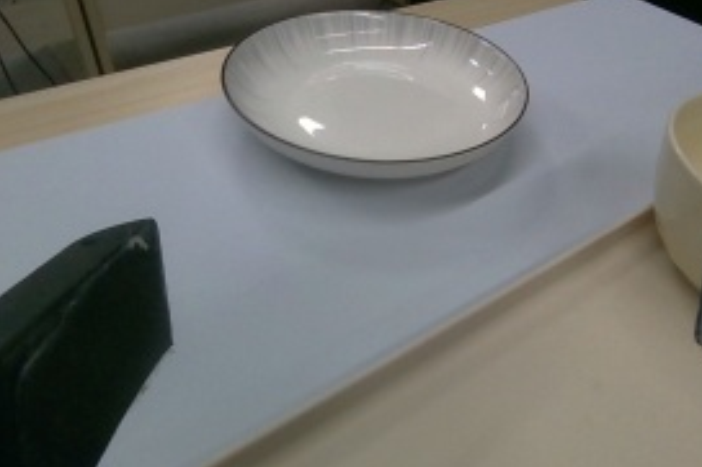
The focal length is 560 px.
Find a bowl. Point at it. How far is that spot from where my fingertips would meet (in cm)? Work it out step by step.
Where the fingertips would meet: pixel (424, 238), depth ≈ 11.4 cm
Bowl: pixel (378, 94), depth ≈ 36.5 cm
Ahead = object depth − fingertip depth = 36.5 − 11.4 = 25.1 cm
Right of the fingertips ≈ -0.9 cm
Down from the fingertips ≈ -7.7 cm
Total distance = √(ahead² + right² + down²) = √(25.1² + (-0.9)² + (-7.7)²) = 26.3 cm
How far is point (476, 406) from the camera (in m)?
0.205
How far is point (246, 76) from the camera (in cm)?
34.2
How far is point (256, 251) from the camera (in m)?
0.263
